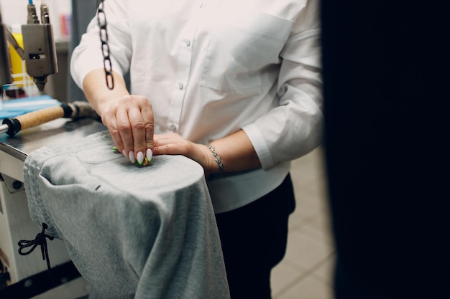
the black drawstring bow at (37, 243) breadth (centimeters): 7.0
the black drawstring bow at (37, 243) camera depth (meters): 1.141
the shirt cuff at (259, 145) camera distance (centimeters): 123.7
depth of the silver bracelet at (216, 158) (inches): 47.6
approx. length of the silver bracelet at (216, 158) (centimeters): 6.1
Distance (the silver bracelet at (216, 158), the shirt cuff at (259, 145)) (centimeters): 9.3
